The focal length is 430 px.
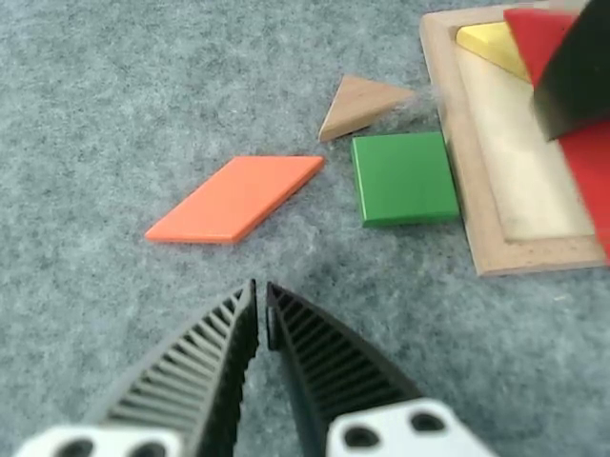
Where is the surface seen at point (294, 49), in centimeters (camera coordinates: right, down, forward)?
(0.0, -7.6, 19.0)

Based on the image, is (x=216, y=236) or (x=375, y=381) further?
(x=216, y=236)

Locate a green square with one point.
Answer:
(403, 178)

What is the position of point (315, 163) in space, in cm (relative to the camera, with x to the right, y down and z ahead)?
(0.8, -2.3, 16.3)

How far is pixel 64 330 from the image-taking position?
15.1cm

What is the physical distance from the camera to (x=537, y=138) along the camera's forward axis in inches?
6.51

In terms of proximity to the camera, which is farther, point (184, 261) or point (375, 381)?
point (184, 261)

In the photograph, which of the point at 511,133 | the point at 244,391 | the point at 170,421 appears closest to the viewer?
the point at 170,421

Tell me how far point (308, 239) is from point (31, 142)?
119 millimetres

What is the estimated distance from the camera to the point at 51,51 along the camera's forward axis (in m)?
0.20

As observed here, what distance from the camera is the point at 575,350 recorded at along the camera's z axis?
0.461 feet

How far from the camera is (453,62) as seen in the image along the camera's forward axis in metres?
0.18

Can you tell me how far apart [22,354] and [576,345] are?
0.609 feet

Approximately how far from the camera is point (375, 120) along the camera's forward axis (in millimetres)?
174

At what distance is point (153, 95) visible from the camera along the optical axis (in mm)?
182

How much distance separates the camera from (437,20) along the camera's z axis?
187 mm

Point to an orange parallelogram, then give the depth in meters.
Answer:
(238, 198), 0.158 meters

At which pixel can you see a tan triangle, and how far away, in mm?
[360,104], 173 mm

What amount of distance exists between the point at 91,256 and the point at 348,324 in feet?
0.31

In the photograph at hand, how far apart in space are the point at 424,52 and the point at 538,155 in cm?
6.5
